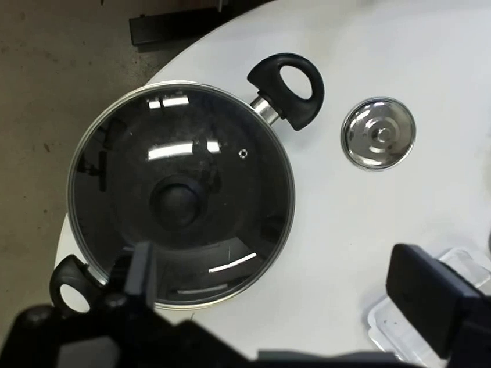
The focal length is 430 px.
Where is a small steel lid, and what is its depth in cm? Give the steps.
Position in the image: (377, 134)
Edge pixels: (347, 156), (408, 110)
Apparent span = √((408 − 347)² + (156 − 110)²) = 76 px
Actual span ≈ 9.1 cm
Distance = focal length × actual span / apparent span = 430 × 9.1 / 76 = 51.5 cm
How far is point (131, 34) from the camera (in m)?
1.171
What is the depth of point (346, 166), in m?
0.555
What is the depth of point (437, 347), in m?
0.133
